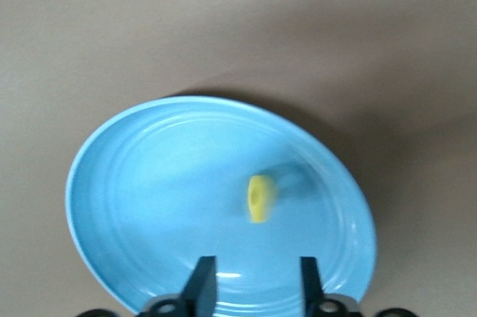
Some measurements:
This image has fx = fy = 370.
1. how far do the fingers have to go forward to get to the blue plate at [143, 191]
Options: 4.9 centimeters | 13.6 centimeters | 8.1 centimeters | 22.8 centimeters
8.1 centimeters
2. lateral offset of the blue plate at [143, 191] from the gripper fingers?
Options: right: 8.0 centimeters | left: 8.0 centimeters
left: 8.0 centimeters
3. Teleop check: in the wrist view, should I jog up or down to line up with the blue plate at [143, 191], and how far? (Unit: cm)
Up: 2.0 centimeters.
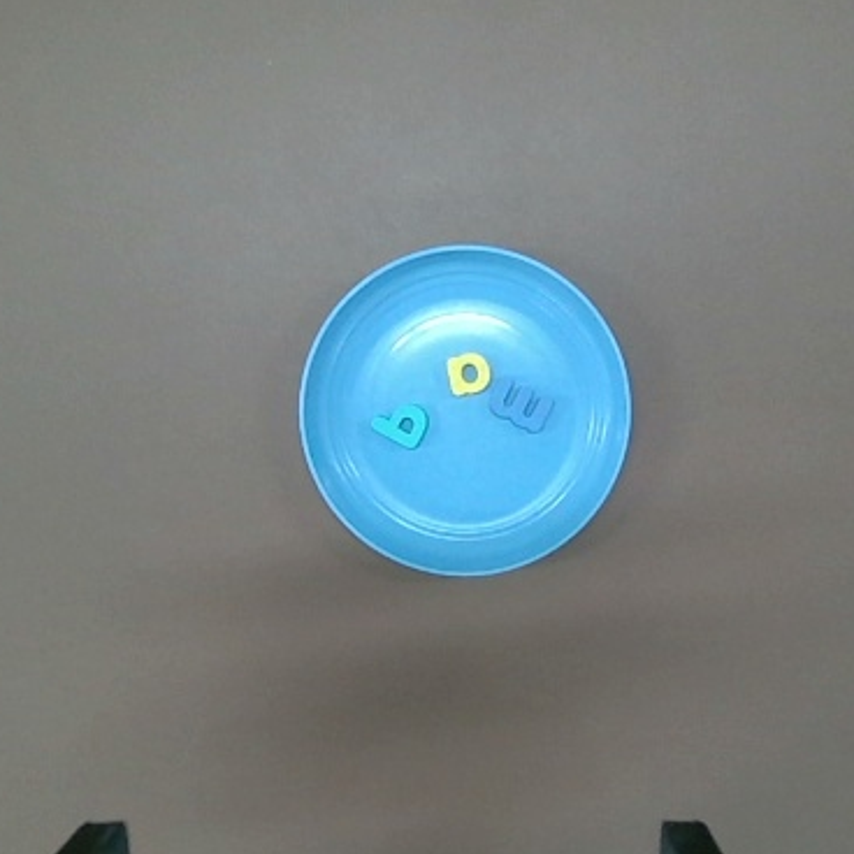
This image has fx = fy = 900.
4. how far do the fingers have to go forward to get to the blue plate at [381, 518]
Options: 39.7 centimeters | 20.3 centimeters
39.7 centimeters
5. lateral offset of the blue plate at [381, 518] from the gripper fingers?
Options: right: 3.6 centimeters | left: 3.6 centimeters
left: 3.6 centimeters
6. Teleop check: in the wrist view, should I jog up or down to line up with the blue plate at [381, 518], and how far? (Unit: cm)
Up: 1.7 centimeters.
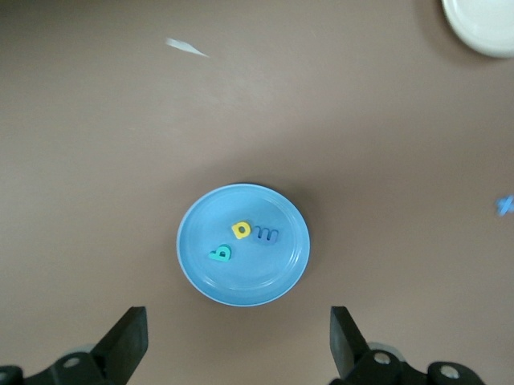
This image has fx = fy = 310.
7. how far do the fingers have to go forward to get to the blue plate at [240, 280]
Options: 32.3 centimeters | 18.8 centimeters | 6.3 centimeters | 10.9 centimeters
32.3 centimeters
